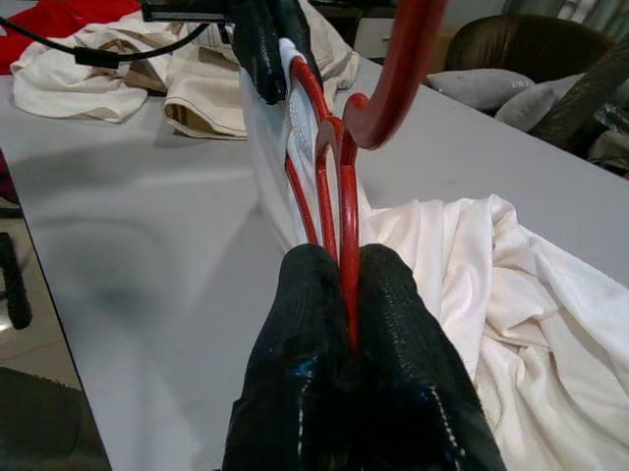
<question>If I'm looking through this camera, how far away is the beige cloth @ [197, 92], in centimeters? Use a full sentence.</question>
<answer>From the viewpoint of this photo, the beige cloth @ [197, 92] is 52.4 centimetres away.</answer>
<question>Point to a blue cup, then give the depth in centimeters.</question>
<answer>I'd need a view that shows the blue cup, and this one doesn't.</answer>
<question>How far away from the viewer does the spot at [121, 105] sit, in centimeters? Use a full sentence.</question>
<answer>Seen from the camera, the spot at [121, 105] lies at a depth of 52.1 centimetres.</answer>
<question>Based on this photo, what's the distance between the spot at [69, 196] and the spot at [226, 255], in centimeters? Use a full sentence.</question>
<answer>A straight line from the spot at [69, 196] to the spot at [226, 255] would be 17.2 centimetres long.</answer>
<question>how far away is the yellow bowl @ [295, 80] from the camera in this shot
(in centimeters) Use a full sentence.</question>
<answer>The camera can't see the yellow bowl from here.</answer>
